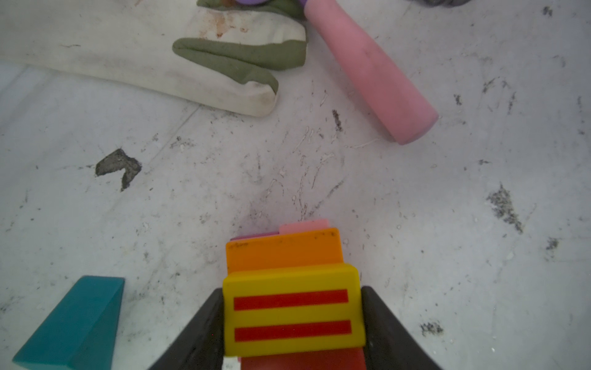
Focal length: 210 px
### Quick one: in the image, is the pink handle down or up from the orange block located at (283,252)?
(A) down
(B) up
B

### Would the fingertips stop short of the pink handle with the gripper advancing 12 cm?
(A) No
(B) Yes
A

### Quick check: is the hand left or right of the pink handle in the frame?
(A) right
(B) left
B

